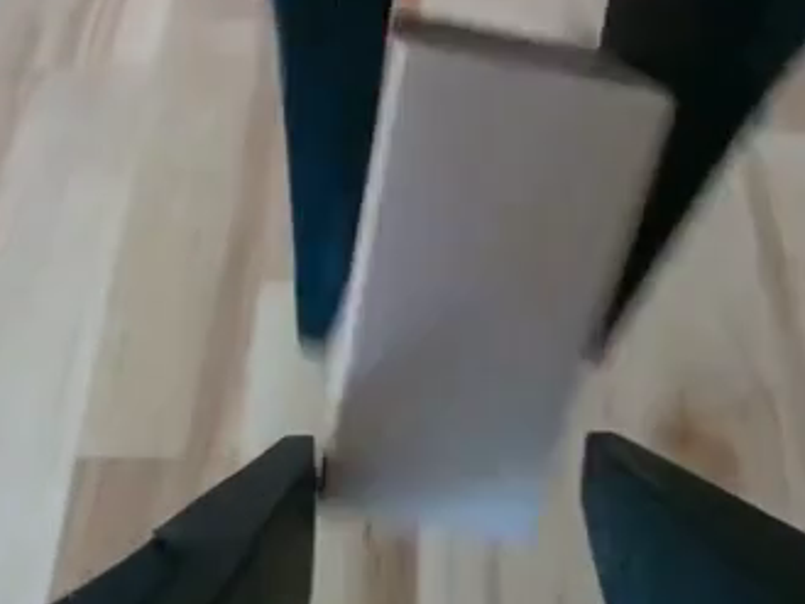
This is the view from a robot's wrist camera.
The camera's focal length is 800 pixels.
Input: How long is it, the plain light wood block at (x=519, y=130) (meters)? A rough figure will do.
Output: 0.06 m
